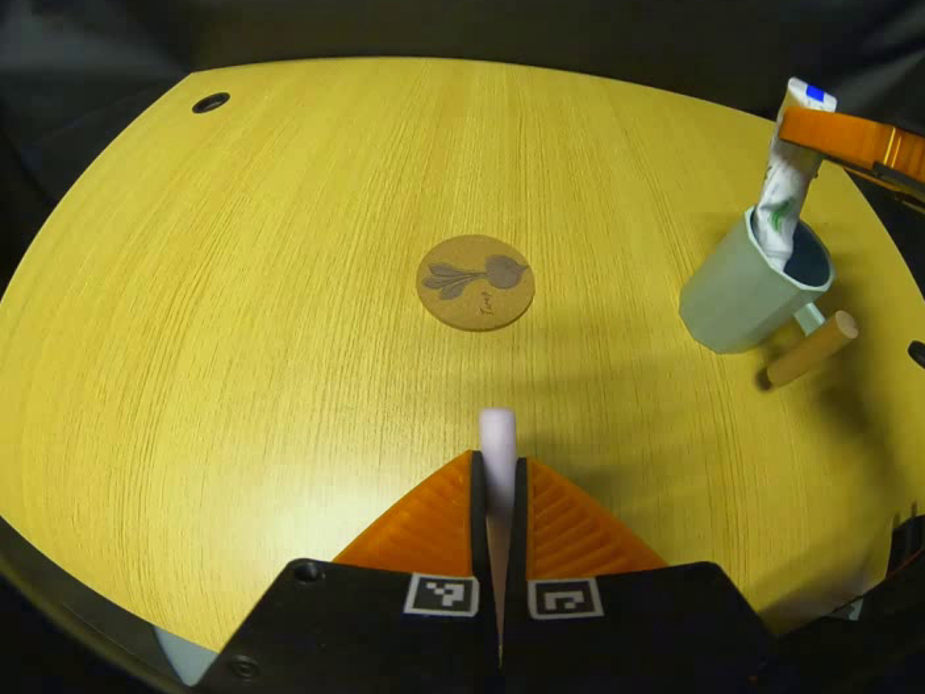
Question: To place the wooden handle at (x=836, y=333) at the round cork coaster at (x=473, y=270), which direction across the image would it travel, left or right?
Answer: left

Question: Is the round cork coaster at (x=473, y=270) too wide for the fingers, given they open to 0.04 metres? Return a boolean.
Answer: true

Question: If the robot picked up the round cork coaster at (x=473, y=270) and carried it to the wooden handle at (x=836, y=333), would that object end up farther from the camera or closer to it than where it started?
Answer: closer

